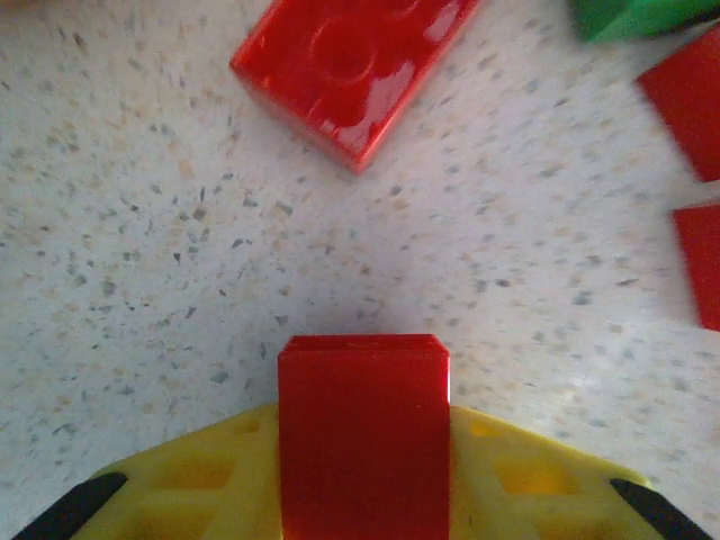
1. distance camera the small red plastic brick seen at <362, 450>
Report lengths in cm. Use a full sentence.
The distance between the lens and the small red plastic brick seen at <362, 450> is 8.0 centimetres.
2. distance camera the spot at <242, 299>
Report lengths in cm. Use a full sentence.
Seen from the camera, the spot at <242, 299> lies at a depth of 10.8 centimetres.
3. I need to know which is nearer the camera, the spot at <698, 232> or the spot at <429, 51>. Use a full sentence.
Measured from the camera, the closer of the spot at <698, 232> and the spot at <429, 51> is the spot at <429, 51>.
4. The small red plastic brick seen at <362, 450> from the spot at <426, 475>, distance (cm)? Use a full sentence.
distance from the small red plastic brick seen at <362, 450> to the spot at <426, 475> is roughly 1.3 centimetres
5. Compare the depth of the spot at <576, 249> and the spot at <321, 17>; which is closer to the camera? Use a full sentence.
In the comparison between the spot at <576, 249> and the spot at <321, 17>, the closer to the camera is the spot at <321, 17>.
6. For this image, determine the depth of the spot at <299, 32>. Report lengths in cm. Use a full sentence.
From the viewpoint of this photo, the spot at <299, 32> is 8.3 centimetres away.
